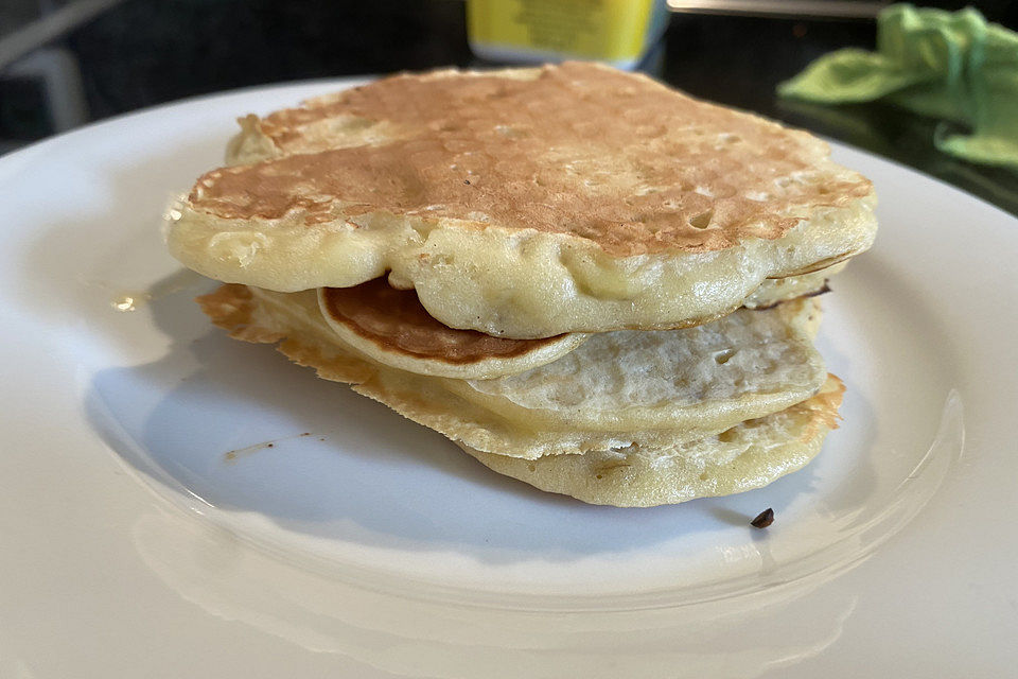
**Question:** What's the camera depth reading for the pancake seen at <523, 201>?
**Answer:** 9.0 in

